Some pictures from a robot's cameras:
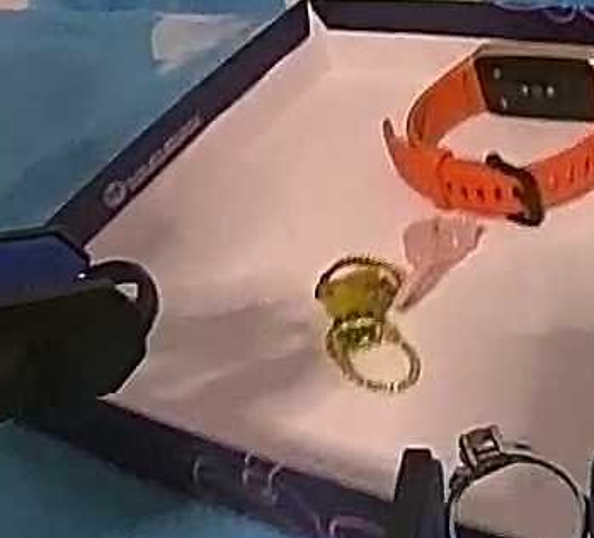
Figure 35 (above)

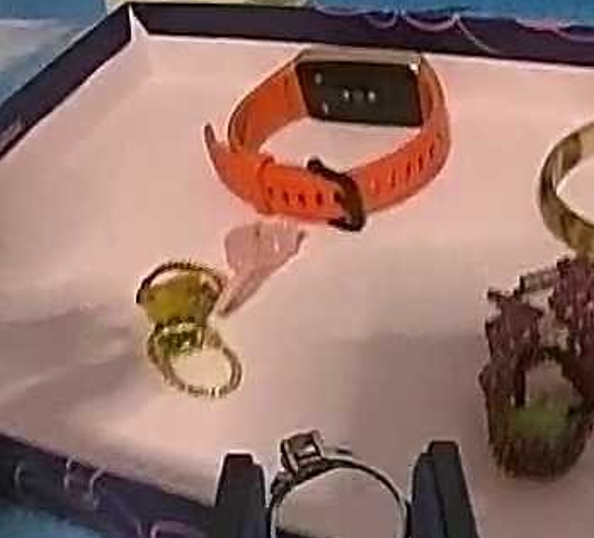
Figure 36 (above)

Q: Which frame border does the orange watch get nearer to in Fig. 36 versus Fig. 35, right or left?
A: left
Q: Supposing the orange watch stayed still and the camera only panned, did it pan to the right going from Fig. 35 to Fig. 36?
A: yes
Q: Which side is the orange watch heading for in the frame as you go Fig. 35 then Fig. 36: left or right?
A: left
